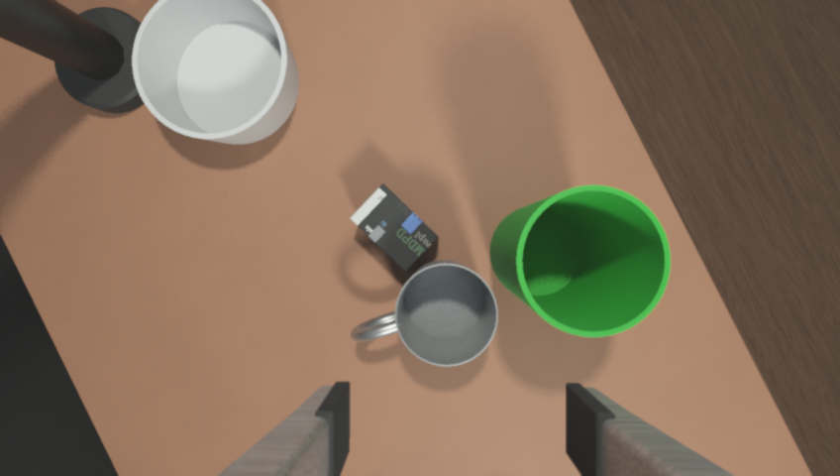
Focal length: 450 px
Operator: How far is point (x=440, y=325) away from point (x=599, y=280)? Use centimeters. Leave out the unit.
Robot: 14.1
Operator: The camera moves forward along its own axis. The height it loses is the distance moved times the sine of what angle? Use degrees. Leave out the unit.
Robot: 88
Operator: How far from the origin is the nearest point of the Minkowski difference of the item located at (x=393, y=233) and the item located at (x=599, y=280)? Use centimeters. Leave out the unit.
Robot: 4.6
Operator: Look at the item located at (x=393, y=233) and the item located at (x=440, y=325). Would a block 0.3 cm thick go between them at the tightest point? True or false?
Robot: true
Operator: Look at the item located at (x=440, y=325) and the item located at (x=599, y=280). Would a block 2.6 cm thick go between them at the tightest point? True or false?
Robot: false
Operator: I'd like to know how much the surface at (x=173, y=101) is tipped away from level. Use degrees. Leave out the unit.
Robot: 83
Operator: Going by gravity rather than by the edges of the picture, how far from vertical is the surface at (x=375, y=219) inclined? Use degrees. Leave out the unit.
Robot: 90
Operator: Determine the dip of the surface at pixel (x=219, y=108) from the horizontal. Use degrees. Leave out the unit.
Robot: 0
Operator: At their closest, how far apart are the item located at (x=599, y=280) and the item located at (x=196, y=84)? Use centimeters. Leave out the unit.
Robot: 20.7
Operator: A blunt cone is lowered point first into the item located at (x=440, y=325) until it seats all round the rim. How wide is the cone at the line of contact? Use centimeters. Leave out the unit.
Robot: 7.2
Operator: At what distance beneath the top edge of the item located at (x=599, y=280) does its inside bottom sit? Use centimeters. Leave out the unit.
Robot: 14.3
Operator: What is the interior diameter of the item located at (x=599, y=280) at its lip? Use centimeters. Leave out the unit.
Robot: 8.0
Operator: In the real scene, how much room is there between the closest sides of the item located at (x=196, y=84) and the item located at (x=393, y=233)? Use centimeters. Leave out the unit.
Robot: 10.5
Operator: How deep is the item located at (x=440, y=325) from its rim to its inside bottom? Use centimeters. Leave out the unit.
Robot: 7.9
